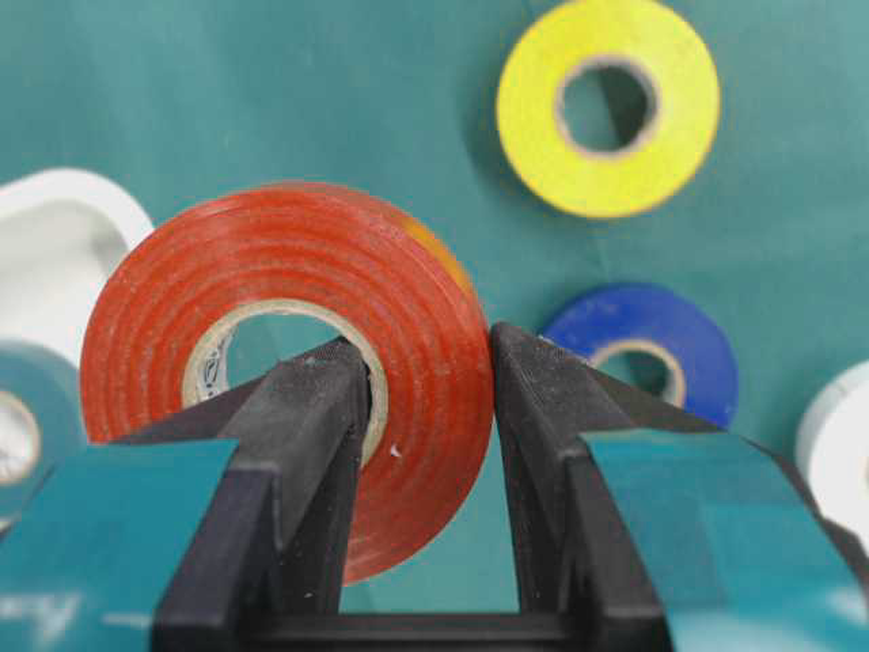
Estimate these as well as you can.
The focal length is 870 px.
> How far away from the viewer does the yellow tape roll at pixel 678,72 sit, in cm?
29.5 cm
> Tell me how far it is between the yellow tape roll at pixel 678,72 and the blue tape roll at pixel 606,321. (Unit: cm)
9.0 cm
